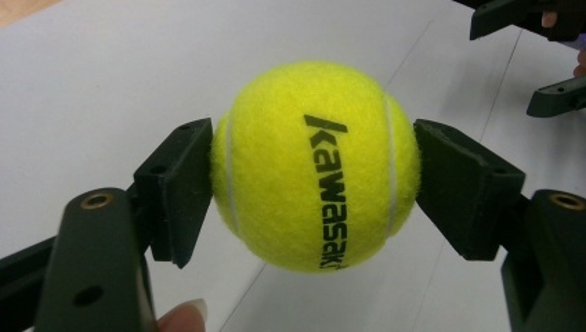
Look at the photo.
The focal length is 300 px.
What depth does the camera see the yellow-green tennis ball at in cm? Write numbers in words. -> six centimetres
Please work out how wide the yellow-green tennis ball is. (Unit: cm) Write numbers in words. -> five centimetres
